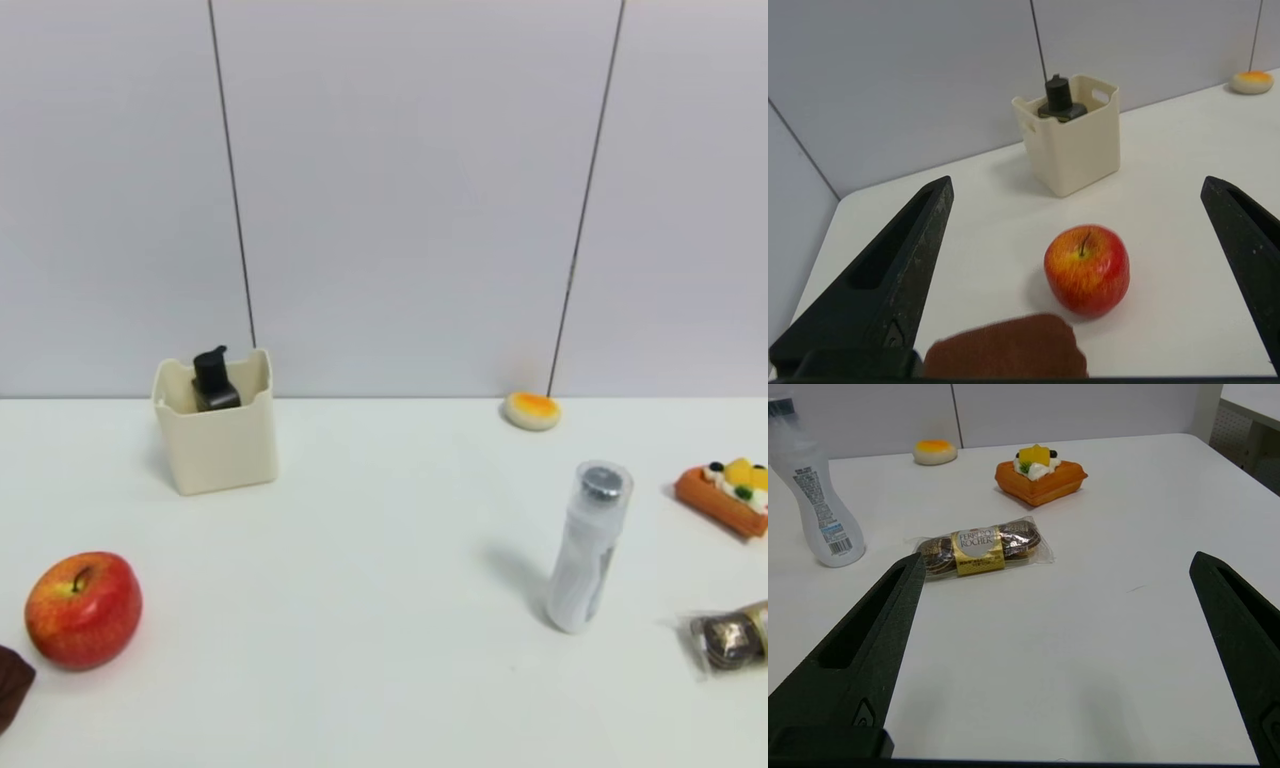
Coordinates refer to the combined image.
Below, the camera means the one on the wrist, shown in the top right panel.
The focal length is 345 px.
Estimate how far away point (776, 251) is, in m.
0.414
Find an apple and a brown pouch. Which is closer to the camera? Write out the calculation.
Apple: pixel (1086, 270), depth ~ 29.0 cm
Brown pouch: pixel (1007, 349), depth ~ 24.6 cm
Depths: 24.6 < 29.0
Answer: brown pouch
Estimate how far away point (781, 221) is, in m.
0.438
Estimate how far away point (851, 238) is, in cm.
49.6
